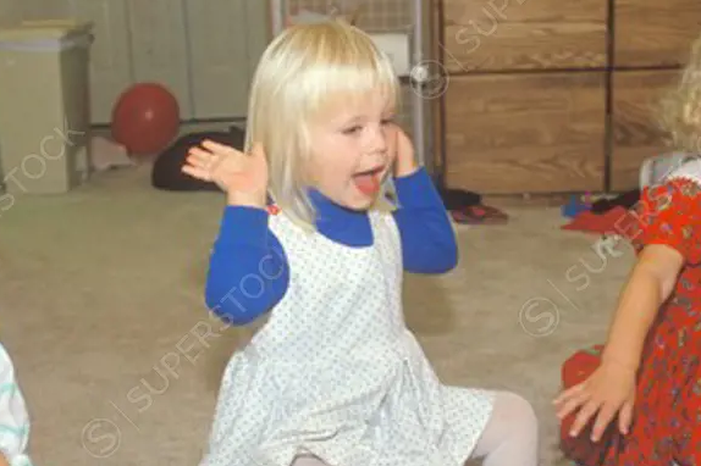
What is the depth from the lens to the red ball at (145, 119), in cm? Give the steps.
Opposite edges: (142, 82), (142, 158)
Actual span across the view ≈ 24.2 cm
Span in the image = 158 - 82 = 76 px
Focal length ≈ 1220 px
Depth = focal length × actual span / span in the image = 1220 × 24.2 / 76 = 388.5 cm
